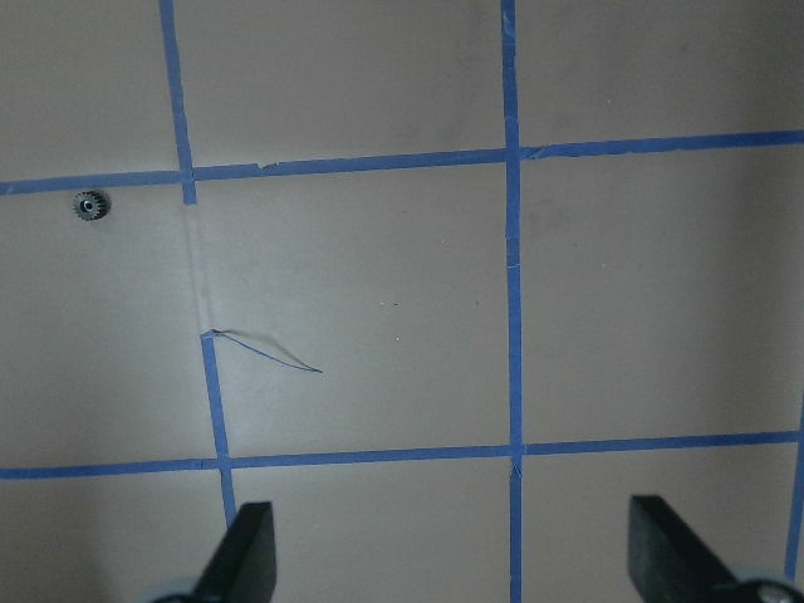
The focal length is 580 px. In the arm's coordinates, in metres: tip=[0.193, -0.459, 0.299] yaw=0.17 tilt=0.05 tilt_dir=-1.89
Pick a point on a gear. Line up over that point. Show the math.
Gear: at (91, 206)
Spot straight below the gripper: (428, 315)
Offset right in the picture ≈ -0.256 m
Offset up in the picture ≈ 0.091 m
Picture right, in the arm's axes = (cos(yaw), sin(yaw)) = (cos(0.17), sin(0.17)) = (0.986, 0.169)
Picture up, in the arm's axes = (-sin(yaw), cos(yaw)) = (-0.169, 0.986)
Move = offset right × picture right + offset up × picture up = -0.256 × (0.986, 0.169) + 0.091 × (-0.169, 0.986) = (-0.268, 0.046) m
Target = tip + move = (0.193, -0.459) + (-0.268, 0.046) = (-0.075, -0.413) m
Distance to move = √((-0.268)² + 0.046²) = 0.272 m
Already lined up (within 0.02 m)? 0.272 ≥ 0.02, so no
